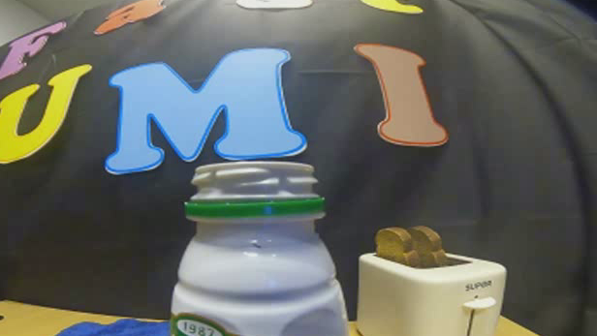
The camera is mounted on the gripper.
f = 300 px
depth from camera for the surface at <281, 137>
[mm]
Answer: 492 millimetres
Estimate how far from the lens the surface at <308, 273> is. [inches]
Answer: 3.0 inches
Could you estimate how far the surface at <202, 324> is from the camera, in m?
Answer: 0.066 metres
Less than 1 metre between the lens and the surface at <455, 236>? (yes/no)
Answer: Yes
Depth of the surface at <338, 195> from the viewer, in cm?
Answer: 48.5 centimetres
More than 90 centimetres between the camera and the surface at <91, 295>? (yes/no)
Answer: No
